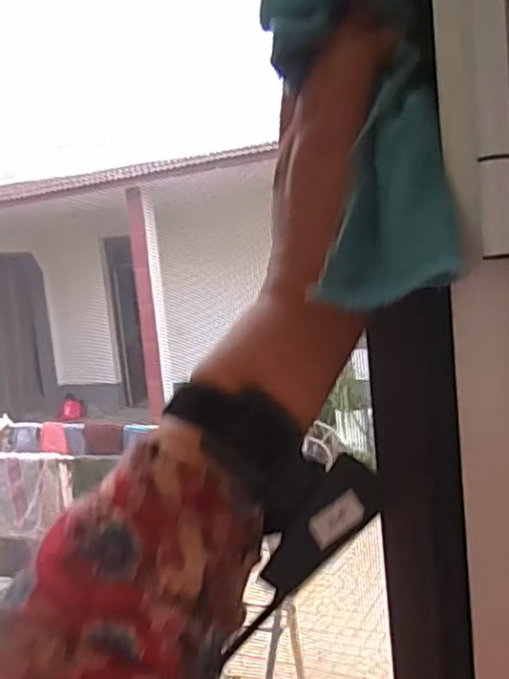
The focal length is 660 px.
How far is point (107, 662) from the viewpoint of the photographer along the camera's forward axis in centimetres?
23.3

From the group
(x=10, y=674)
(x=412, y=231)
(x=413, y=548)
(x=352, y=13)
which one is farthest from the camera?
(x=413, y=548)

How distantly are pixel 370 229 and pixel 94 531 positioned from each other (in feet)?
0.54

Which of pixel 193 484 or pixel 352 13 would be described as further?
pixel 352 13

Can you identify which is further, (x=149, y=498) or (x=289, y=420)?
(x=289, y=420)

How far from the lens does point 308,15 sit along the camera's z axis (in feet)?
1.00

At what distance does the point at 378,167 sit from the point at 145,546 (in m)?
0.18

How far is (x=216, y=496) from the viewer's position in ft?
0.86

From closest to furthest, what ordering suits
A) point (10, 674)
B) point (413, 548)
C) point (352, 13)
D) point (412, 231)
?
point (10, 674) < point (412, 231) < point (352, 13) < point (413, 548)

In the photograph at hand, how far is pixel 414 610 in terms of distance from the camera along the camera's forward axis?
37.9cm

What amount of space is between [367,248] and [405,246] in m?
0.02

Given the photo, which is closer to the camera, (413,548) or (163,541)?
(163,541)

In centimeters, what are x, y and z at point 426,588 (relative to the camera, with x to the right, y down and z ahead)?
(10.0, 14.5, 38.1)

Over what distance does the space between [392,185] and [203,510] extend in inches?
6.01

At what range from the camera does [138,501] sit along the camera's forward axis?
259mm

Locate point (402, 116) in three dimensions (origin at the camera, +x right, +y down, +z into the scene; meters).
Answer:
(0.064, -0.097, 0.286)

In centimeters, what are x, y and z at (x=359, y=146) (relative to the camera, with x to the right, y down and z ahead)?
(4.6, -8.4, 28.8)

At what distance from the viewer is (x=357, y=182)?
0.28 meters

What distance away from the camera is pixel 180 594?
0.24m

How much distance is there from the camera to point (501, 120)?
0.838ft

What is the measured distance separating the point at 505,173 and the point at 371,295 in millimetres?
71

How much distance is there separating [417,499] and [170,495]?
0.17m

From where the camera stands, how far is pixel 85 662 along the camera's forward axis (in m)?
0.23
